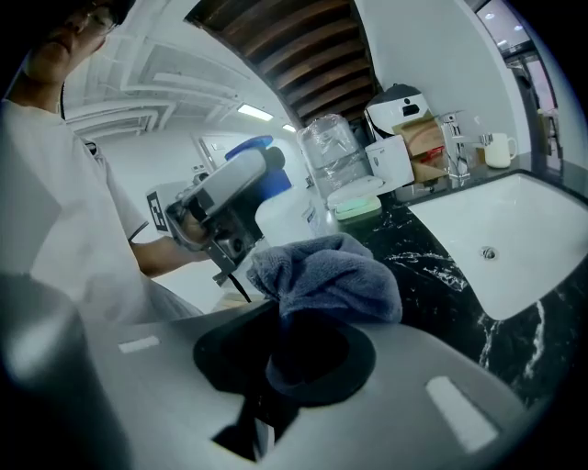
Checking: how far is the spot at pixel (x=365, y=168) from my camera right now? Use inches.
about 44.7 in
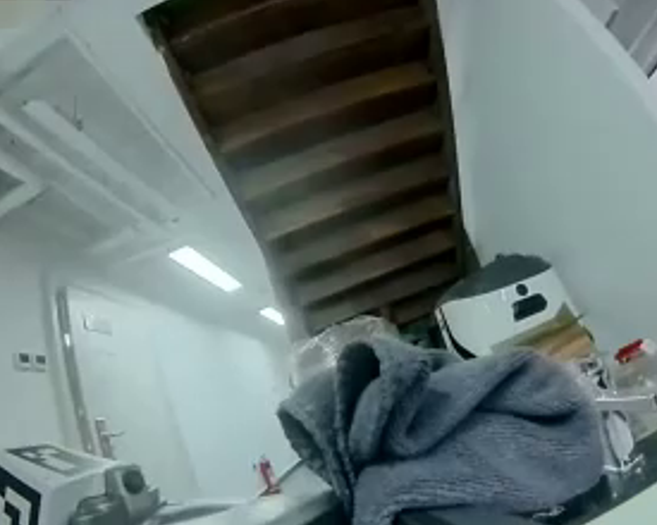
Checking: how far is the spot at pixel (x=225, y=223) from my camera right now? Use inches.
about 118.0 in
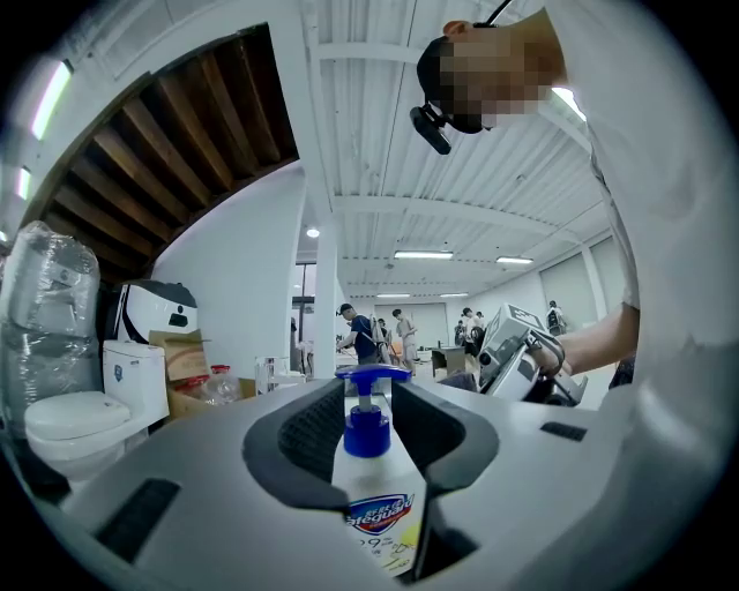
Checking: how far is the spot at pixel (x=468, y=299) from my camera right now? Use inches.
about 199.3 in
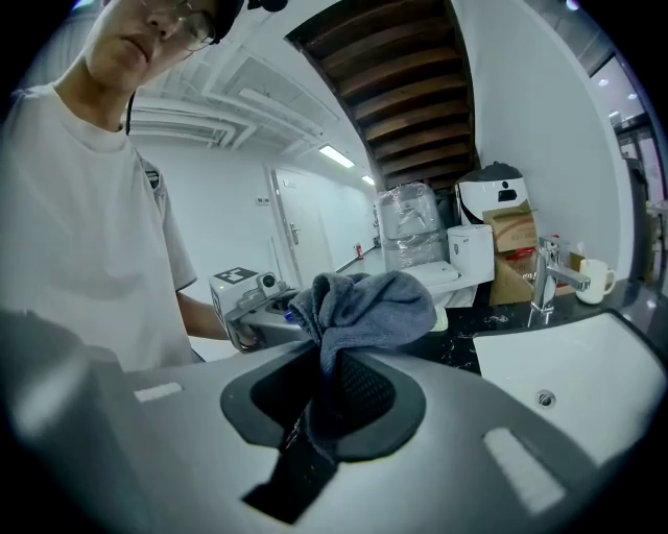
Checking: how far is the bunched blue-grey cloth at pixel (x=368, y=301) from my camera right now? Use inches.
about 3.9 in
